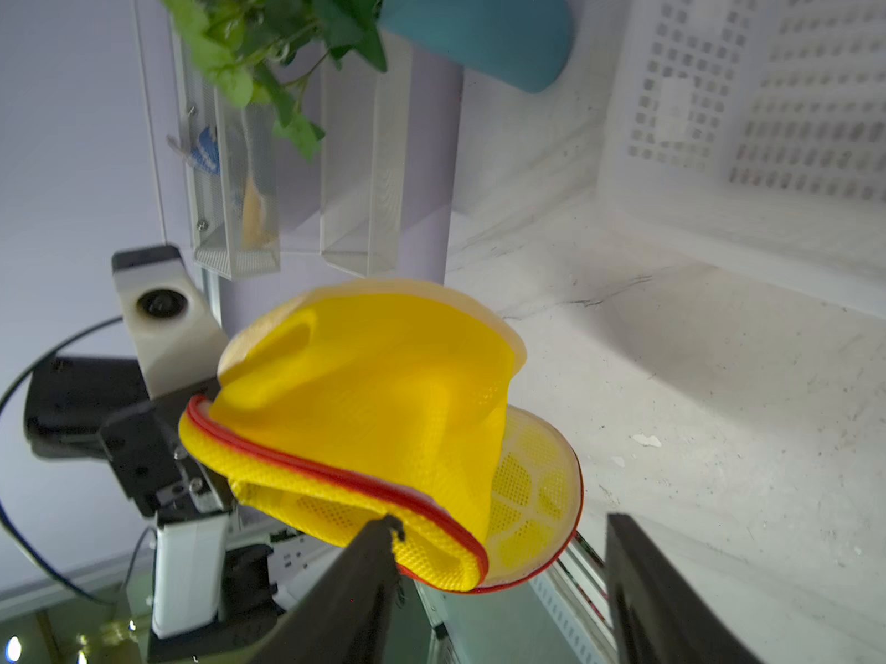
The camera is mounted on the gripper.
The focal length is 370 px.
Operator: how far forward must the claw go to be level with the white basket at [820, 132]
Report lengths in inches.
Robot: approximately 8.8 in
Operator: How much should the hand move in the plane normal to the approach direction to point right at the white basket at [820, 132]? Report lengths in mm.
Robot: right: 221 mm, then up: 84 mm
